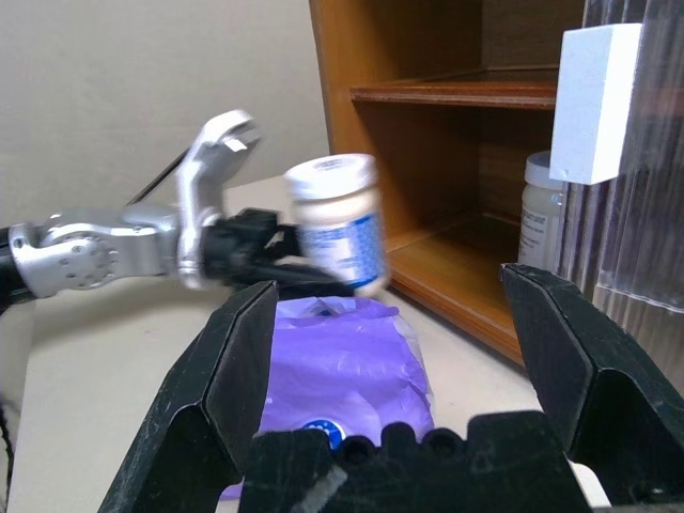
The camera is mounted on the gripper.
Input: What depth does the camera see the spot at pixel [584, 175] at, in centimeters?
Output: I'd estimate 17.2 cm.
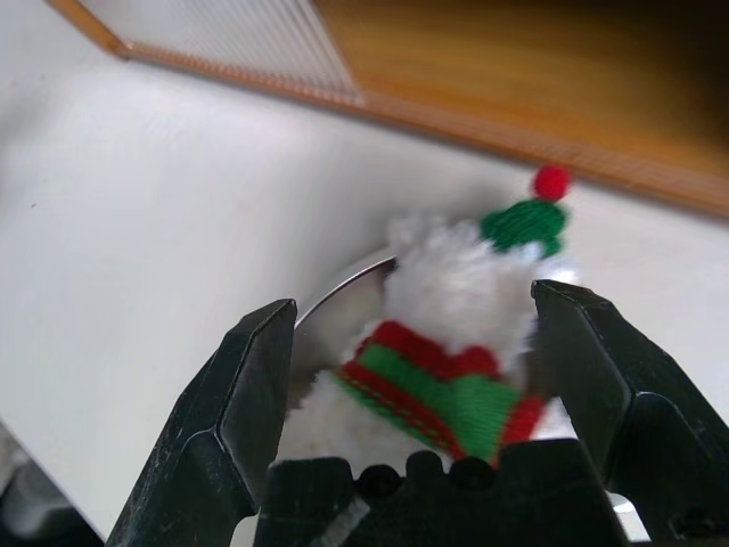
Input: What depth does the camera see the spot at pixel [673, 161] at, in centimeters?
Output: I'd estimate 17.7 cm.
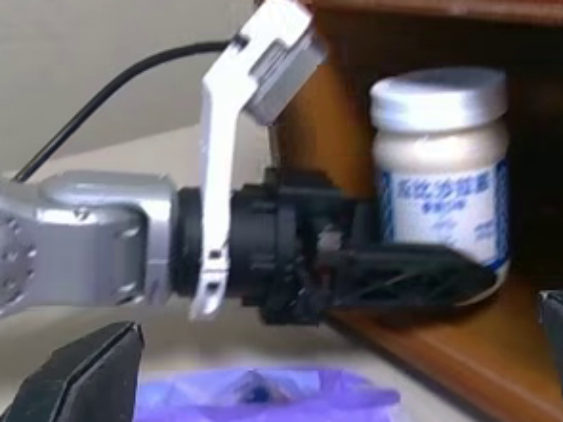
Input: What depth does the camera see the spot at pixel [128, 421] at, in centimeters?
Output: I'd estimate 10.1 cm.
